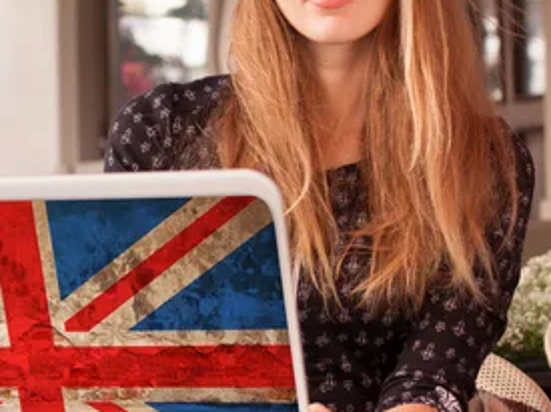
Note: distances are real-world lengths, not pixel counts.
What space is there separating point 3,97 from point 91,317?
28.1 ft

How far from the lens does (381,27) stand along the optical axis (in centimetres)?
149

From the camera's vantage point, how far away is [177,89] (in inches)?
64.4

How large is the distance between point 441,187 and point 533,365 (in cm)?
99

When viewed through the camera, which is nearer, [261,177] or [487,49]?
[261,177]

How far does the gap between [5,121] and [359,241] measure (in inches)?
316

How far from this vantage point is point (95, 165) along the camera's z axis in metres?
8.46

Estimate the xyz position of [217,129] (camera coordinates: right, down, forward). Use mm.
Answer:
(-57, -76, 1544)

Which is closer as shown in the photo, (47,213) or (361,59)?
(47,213)

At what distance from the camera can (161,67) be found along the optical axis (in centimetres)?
858

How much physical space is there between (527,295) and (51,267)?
165 cm

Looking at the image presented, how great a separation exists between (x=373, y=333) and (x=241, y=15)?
1.08 ft

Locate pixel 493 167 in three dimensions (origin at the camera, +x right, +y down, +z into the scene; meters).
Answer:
(0.21, -0.04, 1.48)

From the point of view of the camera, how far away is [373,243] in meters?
1.42

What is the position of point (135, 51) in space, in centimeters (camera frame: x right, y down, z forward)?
(-78, -86, 865)

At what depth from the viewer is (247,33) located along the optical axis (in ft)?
4.90

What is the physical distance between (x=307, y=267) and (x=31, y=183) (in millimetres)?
630

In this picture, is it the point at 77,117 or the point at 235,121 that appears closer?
the point at 235,121

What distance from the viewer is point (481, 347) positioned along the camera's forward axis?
1385mm

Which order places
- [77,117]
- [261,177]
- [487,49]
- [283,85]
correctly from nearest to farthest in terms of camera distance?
[261,177], [283,85], [487,49], [77,117]

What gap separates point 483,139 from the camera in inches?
58.2

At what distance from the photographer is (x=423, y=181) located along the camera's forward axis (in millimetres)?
1428

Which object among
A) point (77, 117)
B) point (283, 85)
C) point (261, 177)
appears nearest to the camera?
point (261, 177)
